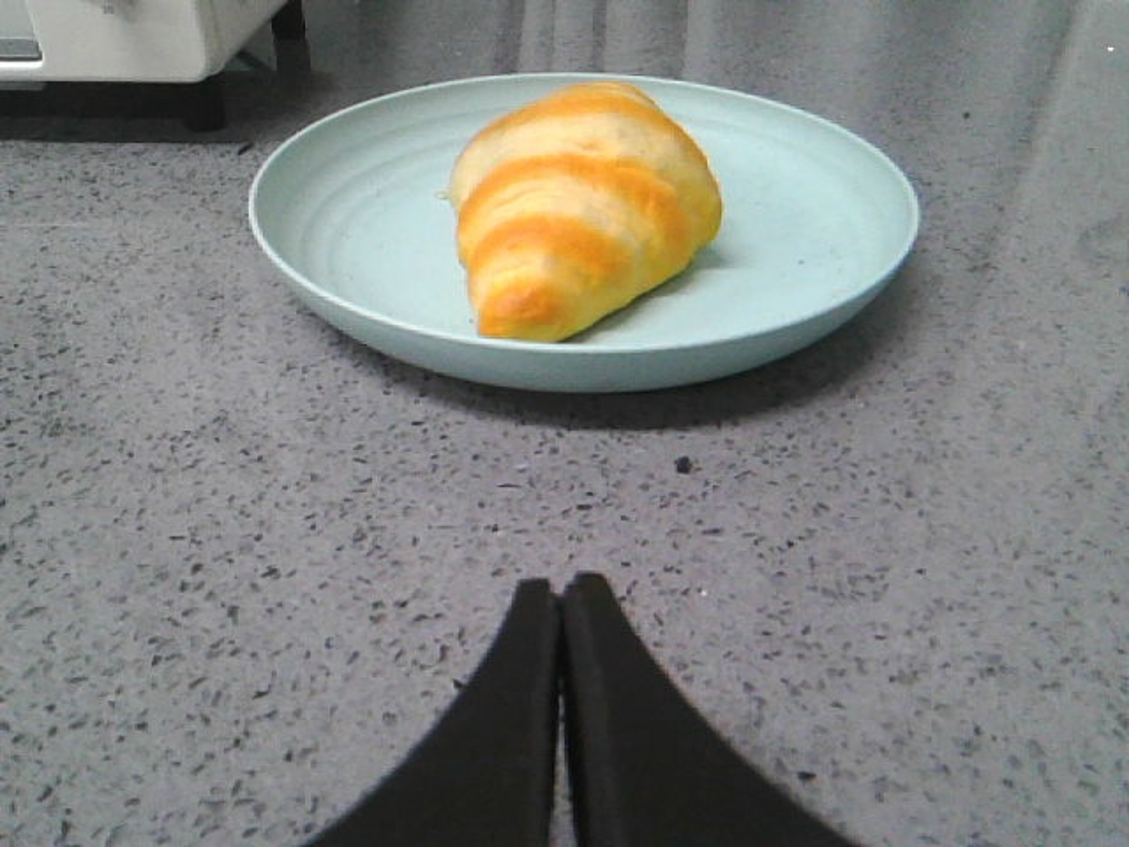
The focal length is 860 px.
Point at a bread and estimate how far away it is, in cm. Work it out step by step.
Location: (574, 202)
Edges: (462, 264), (699, 145)
Span in the image = √((699 − 462)² + (264 − 145)²) = 265 px
Real span ≈ 7.8 cm
Depth = focal length × real span / span in the image = 860 × 7.8 / 265 = 25.3 cm
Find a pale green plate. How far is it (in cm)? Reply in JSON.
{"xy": [812, 214], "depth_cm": 29.7}
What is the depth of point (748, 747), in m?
0.148
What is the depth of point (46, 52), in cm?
33.0
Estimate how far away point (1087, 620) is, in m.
0.170
